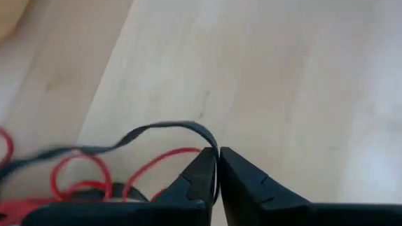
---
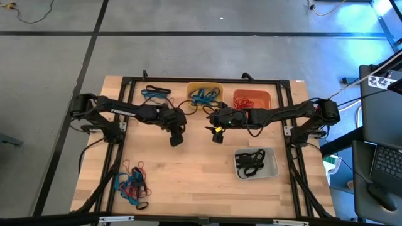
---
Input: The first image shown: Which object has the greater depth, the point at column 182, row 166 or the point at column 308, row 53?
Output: point at column 308, row 53
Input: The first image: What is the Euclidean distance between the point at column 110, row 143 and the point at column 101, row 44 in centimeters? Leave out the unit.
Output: 7.1
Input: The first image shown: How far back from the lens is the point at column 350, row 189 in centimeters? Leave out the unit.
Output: 16.7
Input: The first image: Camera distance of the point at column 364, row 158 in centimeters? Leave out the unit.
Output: 17.2
